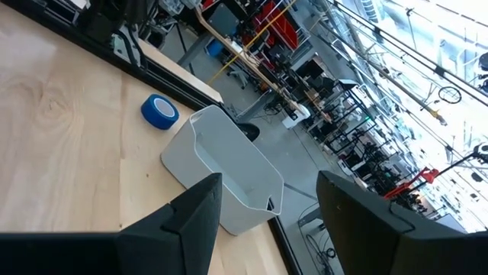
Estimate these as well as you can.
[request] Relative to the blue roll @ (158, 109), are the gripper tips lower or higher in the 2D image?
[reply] lower
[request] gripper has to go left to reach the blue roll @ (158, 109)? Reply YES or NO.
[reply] YES
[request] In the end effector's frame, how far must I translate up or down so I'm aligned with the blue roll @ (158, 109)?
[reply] down by 4.1 cm
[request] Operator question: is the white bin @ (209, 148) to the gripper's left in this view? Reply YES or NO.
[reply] YES
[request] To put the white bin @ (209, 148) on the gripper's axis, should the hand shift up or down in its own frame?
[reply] down
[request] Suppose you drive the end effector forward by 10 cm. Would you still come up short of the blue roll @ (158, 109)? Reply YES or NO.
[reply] YES
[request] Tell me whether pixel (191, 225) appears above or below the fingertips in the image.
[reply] below
